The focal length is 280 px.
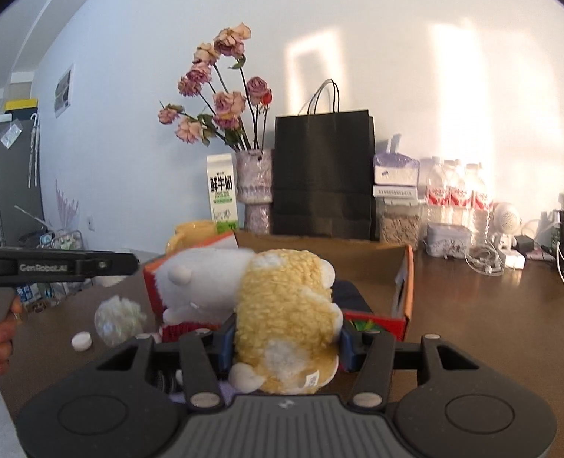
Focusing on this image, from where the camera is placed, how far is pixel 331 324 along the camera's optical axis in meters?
0.109

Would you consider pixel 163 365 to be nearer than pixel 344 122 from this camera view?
Yes

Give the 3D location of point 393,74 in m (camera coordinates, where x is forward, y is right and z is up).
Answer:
(0.622, 0.298, 0.429)

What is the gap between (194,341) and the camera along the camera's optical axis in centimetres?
8.4

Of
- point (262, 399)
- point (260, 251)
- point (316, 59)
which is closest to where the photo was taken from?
point (262, 399)

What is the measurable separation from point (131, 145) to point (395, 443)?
1.383 meters

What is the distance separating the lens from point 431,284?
42.1cm

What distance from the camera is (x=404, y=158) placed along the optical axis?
1.809 ft

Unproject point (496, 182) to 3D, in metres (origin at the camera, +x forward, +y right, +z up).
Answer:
(0.562, 0.564, 0.138)

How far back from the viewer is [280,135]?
2.292ft

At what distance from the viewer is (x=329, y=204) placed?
675 mm

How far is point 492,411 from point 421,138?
2.406 feet

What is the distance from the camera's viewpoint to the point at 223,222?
0.752 metres

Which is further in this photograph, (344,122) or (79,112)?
(79,112)

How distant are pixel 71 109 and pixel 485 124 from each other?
226.3 centimetres

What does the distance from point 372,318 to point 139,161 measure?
1.217 metres

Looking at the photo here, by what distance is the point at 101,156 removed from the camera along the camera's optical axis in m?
1.260

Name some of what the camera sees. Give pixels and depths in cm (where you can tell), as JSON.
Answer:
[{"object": "small white cap", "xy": [82, 341], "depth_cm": 26.8}, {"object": "crumpled clear wrapper", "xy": [118, 317]}, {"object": "plush toy", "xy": [283, 313], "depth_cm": 11.0}, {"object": "worktop", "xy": [491, 320], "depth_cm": 28.8}]
